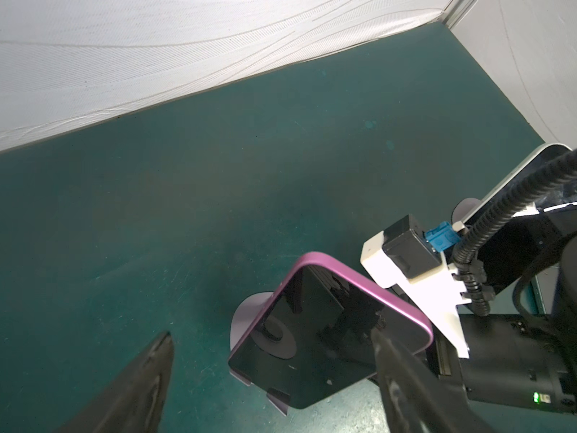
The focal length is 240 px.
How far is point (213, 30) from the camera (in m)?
0.28
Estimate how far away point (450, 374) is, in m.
0.18
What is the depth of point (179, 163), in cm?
29.7
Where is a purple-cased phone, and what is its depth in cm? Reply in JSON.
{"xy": [302, 352], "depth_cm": 14.7}
